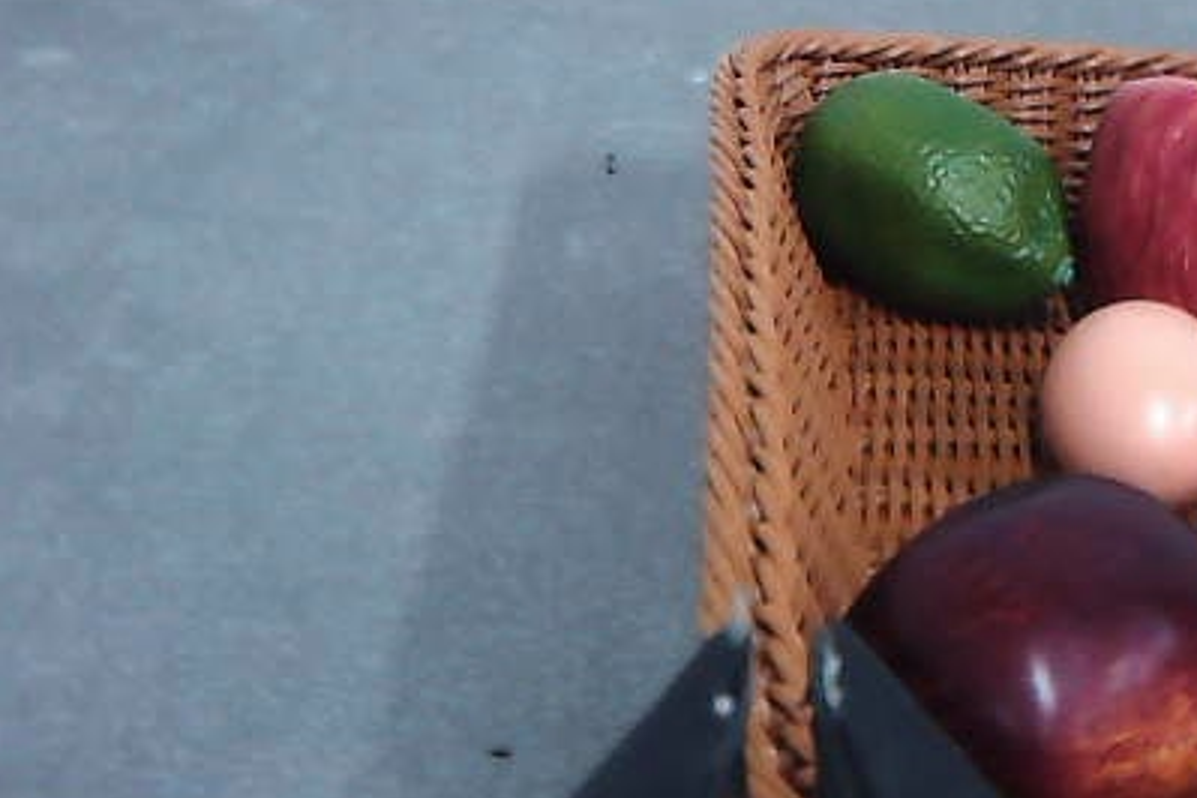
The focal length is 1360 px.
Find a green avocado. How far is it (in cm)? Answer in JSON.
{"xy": [925, 193], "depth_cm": 34.8}
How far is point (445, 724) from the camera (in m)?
0.262
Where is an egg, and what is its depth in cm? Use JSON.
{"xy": [1138, 385], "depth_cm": 29.1}
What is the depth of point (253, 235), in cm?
40.8
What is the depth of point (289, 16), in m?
0.554
